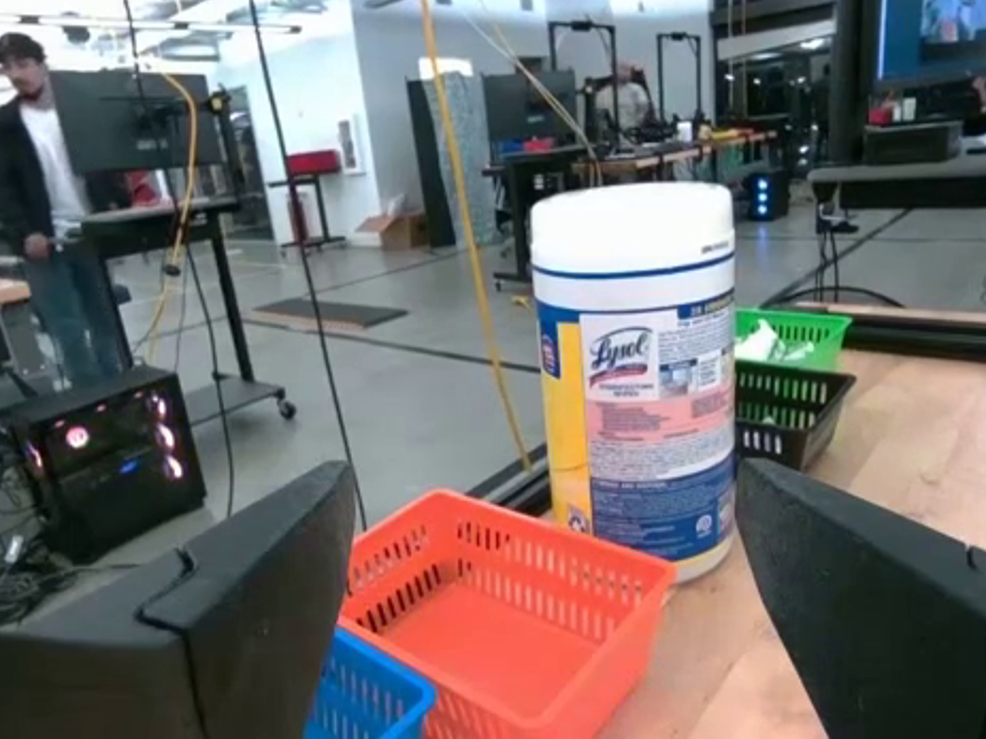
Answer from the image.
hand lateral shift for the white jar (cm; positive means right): 7
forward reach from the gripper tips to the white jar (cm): 22
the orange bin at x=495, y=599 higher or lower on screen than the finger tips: lower
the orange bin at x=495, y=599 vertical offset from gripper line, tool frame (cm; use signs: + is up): -20
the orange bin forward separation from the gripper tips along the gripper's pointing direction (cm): 22
